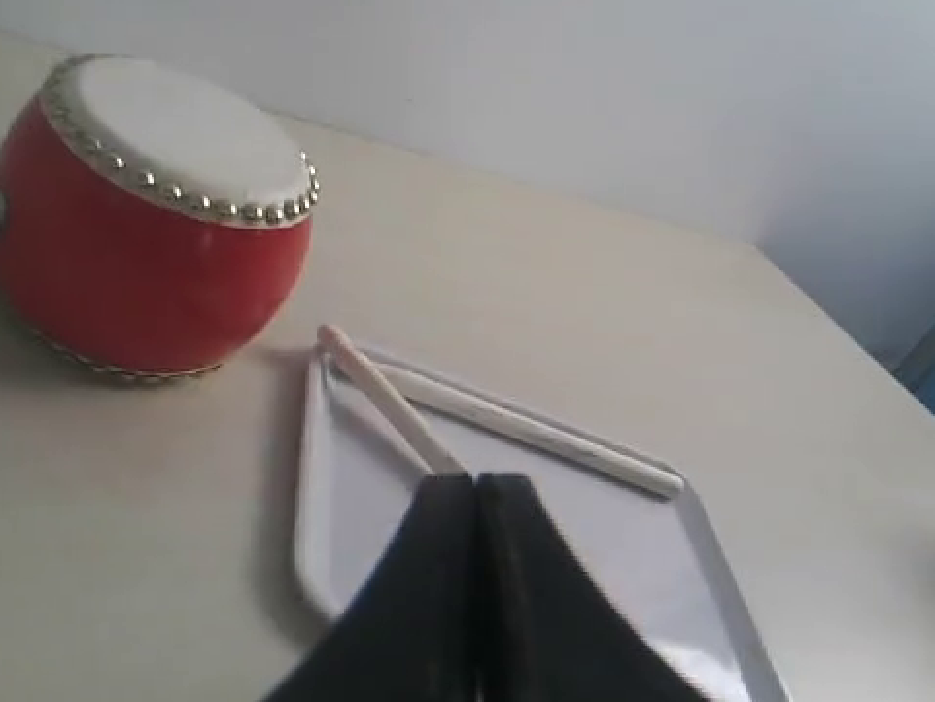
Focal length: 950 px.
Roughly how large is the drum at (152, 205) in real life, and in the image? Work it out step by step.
Physical size ≈ 14.0 cm
Opposite edges: (65, 350), (222, 90)
Size in the image = √((222 − 65)² + (350 − 90)²) = 304 px
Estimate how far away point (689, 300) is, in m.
0.875
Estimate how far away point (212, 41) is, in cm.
69.1
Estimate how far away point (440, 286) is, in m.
0.651
